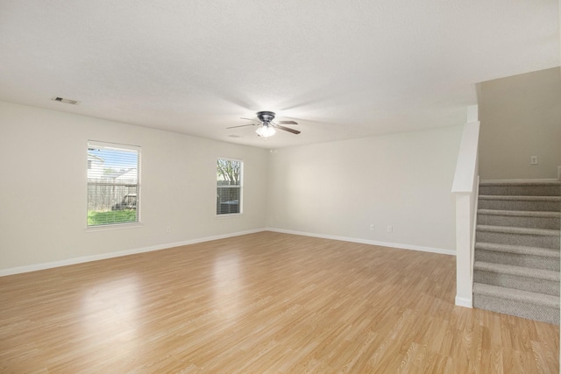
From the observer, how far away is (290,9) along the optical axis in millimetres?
1830

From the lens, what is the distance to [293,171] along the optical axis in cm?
757

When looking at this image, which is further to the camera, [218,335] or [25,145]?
[25,145]

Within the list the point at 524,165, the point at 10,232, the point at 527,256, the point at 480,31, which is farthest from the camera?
the point at 524,165

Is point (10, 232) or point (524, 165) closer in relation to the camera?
point (10, 232)

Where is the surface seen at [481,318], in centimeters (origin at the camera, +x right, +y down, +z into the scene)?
(195, 128, 266)

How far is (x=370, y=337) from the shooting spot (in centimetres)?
230

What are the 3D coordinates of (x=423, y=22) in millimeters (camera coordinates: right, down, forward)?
(1027, -1181, 1963)

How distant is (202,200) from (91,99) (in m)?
3.17

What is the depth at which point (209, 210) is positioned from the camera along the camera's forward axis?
6547 millimetres

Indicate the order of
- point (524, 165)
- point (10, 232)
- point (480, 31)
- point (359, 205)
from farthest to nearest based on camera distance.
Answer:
point (359, 205), point (524, 165), point (10, 232), point (480, 31)

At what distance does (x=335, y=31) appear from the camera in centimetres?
209

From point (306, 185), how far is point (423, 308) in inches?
185

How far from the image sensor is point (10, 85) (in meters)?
3.26

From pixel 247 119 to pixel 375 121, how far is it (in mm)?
2219

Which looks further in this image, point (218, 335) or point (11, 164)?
point (11, 164)

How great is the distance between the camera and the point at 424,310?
9.28ft

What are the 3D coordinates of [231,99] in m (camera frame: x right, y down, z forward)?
(-0.64, -1.16, 3.62)

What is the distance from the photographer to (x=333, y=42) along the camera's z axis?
2236 millimetres

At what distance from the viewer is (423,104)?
3.86 m

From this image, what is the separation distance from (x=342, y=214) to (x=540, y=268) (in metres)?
3.90

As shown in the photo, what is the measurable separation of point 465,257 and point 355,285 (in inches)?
50.5

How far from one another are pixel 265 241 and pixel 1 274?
14.5ft
